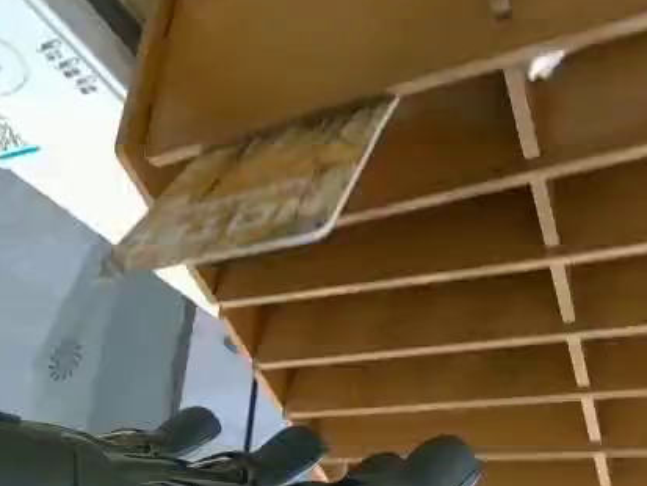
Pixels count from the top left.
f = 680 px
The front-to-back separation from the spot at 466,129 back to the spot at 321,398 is 62 mm.
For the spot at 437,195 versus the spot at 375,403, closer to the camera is the spot at 437,195.
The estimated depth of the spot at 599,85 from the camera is 164 mm.
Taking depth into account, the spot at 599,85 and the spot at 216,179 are 91 mm apart.
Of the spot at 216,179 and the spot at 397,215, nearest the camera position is the spot at 216,179.
